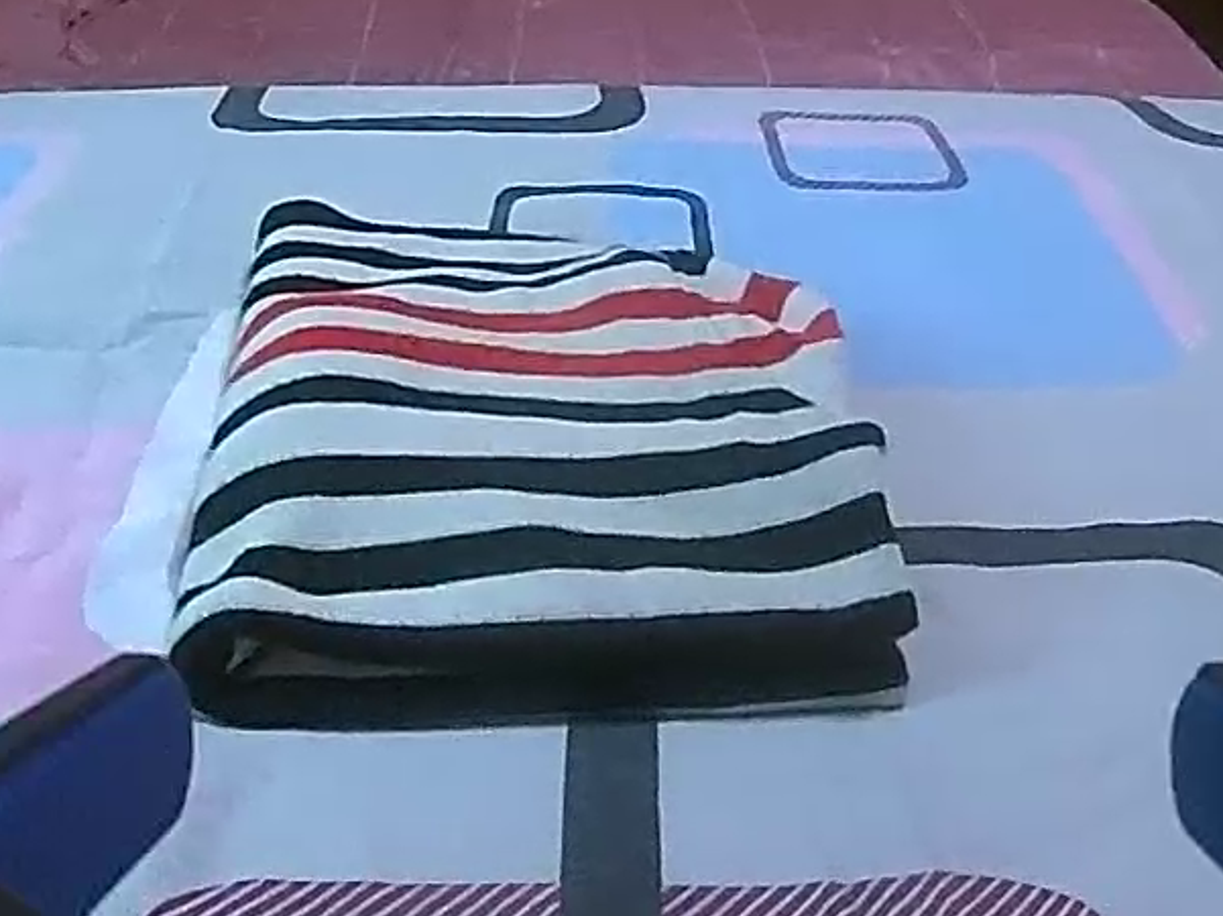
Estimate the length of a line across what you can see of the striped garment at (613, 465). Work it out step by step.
Physical span ~ 22.0 cm
Endpoints: (200, 465), (888, 465)
Span in pixels = 888 - 200 = 688 px
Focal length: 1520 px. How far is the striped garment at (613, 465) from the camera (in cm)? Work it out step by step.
Depth = focal length * physical span / span in pixels = 1520 * 22.0 / 688 = 48.6 cm
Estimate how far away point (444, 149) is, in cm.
77.9
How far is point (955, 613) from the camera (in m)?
0.441
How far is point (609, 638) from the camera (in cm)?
41.4
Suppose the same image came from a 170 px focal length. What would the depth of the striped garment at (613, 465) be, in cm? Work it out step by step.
Depth = focal length * physical span / span in pixels = 170 * 22.0 / 688 = 5.4 cm
